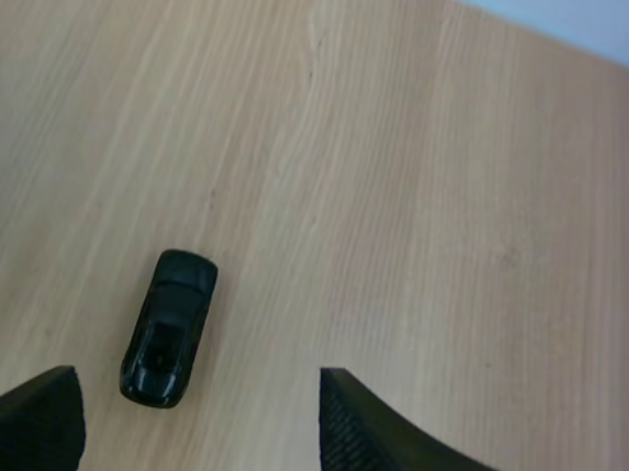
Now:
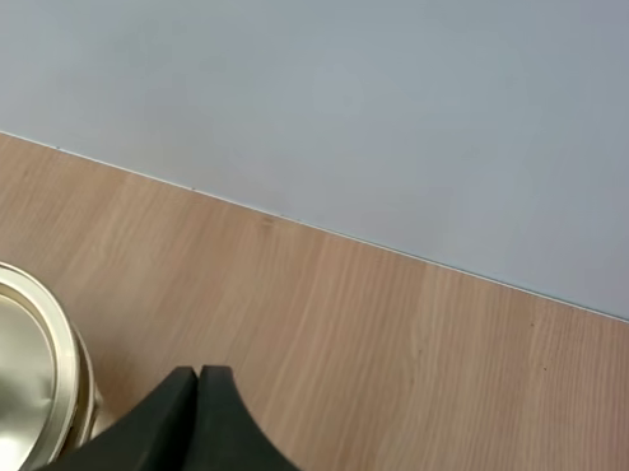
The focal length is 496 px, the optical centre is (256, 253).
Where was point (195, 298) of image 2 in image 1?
out of view
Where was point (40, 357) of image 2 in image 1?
out of view
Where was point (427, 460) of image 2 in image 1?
[329, 157]
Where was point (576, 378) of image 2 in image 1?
[481, 79]
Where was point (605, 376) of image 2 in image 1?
[507, 78]
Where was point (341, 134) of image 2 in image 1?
out of view
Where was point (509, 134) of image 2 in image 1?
out of view
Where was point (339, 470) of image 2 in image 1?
[226, 168]
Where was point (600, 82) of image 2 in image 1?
out of view
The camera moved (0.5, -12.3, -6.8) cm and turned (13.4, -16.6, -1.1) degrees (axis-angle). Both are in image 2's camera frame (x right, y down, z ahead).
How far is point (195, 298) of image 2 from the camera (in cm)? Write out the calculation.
Match in image 1: out of view, so can't triangulate
Depth ~ 37.9 cm
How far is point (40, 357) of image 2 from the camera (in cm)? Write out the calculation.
Match in image 1: out of view, so can't triangulate
Depth ~ 29.1 cm
